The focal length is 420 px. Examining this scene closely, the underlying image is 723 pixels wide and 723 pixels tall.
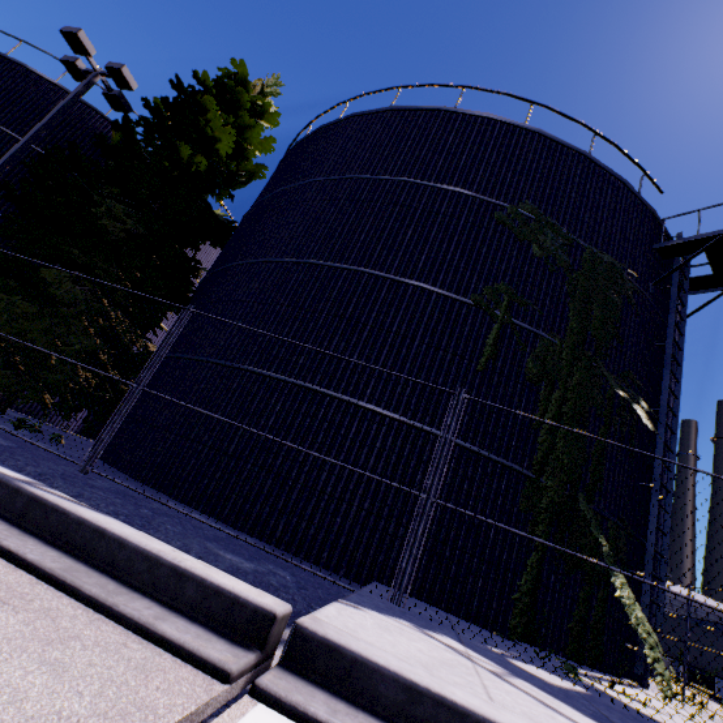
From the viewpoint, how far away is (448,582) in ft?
24.4

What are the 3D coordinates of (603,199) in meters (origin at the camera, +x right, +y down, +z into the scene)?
(6.77, -4.56, 11.25)

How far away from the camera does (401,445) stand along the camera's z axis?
813 cm

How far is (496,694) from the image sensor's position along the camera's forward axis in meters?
2.87

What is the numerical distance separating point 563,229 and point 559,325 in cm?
269

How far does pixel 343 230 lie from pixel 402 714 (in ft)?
32.3

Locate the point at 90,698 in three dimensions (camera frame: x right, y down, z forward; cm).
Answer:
(-97, 121, 160)

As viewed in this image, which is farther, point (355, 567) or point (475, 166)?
point (475, 166)

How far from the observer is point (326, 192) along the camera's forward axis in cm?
1165

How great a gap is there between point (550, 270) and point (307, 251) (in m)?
6.04

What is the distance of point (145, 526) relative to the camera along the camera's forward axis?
4733 millimetres

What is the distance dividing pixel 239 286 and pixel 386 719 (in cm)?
1030

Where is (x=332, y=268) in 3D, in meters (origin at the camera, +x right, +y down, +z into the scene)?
(-0.70, -2.30, 10.10)

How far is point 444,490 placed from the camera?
25.9ft

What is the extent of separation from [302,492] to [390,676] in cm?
567

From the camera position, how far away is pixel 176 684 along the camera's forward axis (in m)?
1.94

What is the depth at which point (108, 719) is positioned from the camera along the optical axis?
5.00 feet

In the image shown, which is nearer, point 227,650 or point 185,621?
point 227,650

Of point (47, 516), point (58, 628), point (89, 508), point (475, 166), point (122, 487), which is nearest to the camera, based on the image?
point (58, 628)

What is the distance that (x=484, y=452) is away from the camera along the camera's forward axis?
8.24 metres

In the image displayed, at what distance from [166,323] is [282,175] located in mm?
11237

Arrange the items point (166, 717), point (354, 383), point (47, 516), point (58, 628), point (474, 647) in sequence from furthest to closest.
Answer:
point (354, 383) → point (474, 647) → point (47, 516) → point (58, 628) → point (166, 717)

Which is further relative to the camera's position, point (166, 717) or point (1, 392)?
point (1, 392)
